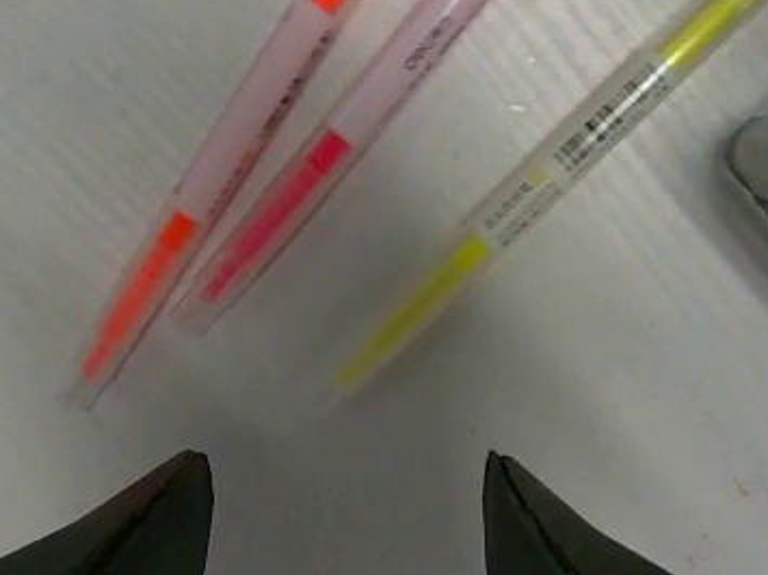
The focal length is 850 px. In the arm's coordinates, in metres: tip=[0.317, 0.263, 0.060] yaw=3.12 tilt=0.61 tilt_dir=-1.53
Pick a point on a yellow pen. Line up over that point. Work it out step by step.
Yellow pen: pixel (637, 87)
Where the gripper would land: (363, 397)
Gap right in the image ≈ 0.055 m
Gap up in the image ≈ 0.067 m
Image right, in the arm's axes = (cos(yaw), sin(yaw)) = (cos(3.12), sin(3.12)) = (-1.000, 0.022)
Image up, in the arm's axes = (-sin(yaw), cos(yaw)) = (-0.022, -1.000)
Move = gap right * image right + gap up * image up = 0.055 * (-1.000, 0.022) + 0.067 * (-0.022, -1.000) = (-0.056, -0.066) m
Goal = tip + move = (0.317, 0.263) + (-0.056, -0.066) = (0.261, 0.197) m
Length of the move = sqrt((-0.056)^2 + (-0.066)^2) = 0.087 m
Lined up before the move (within 0.02 m)? 0.087 >= 0.02, so no
